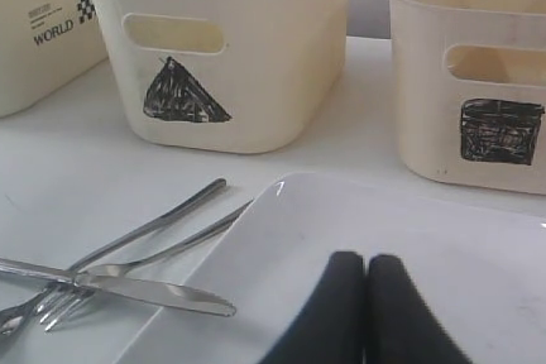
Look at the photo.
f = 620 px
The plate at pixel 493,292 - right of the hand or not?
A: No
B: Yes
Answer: B
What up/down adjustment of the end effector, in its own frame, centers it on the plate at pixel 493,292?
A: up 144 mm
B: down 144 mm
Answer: B
